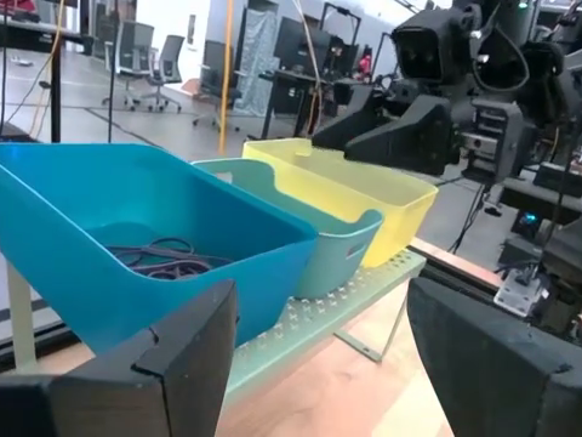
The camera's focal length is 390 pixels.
* **the point at (21,98)-the point at (209,187) closer to camera:** point at (209,187)
* **measured distance the point at (120,313) to the point at (426,221) (mm):** 3751
* **the point at (209,187)–the point at (218,169) distance (mm):** 72
* **real distance the point at (21,98) to the point at (472,216) (mm):** 3839
* **more distant: the point at (218,169) or the point at (120,313):** point at (218,169)
